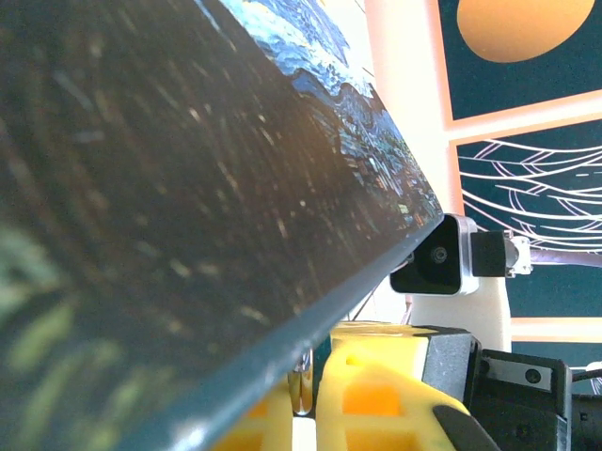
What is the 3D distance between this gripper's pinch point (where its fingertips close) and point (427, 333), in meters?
0.066

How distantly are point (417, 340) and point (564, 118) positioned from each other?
600 mm

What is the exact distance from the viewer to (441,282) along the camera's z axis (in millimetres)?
192

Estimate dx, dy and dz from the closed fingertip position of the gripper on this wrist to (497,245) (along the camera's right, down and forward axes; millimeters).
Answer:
(97, -25, 89)

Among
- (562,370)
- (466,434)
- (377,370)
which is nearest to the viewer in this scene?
(466,434)

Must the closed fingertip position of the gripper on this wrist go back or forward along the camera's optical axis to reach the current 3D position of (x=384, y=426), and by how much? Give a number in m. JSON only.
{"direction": "back", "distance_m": 0.035}

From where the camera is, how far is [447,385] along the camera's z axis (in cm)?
13.6

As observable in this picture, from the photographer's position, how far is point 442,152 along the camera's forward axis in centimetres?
63.4

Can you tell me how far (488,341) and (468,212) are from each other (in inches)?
19.57

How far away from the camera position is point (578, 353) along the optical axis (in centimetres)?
60.4

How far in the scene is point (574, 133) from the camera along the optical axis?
1.830ft

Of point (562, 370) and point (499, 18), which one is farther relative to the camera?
point (499, 18)

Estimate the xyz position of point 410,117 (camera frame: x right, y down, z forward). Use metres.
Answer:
(0.193, -0.190, 0.643)

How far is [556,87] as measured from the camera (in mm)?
557

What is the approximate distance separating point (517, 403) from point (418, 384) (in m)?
0.118

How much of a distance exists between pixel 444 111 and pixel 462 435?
64.9 centimetres

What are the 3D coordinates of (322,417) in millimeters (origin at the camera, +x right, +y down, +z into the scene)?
(4, 31, 61)

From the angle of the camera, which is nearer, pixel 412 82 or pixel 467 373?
pixel 467 373

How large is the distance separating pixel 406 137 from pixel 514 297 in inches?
13.00

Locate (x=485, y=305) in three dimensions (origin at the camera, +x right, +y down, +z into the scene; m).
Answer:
(0.096, 0.040, 0.190)

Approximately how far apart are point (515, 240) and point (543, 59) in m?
0.519

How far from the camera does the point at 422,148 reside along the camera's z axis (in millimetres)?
644

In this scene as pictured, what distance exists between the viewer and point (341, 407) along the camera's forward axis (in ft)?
0.216

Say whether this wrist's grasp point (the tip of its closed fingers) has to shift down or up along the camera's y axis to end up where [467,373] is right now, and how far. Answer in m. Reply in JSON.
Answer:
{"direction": "down", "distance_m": 0.029}

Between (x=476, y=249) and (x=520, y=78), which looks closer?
(x=476, y=249)

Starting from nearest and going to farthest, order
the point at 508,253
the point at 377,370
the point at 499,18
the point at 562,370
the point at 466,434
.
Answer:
the point at 466,434
the point at 377,370
the point at 562,370
the point at 508,253
the point at 499,18

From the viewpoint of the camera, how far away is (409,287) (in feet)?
0.665
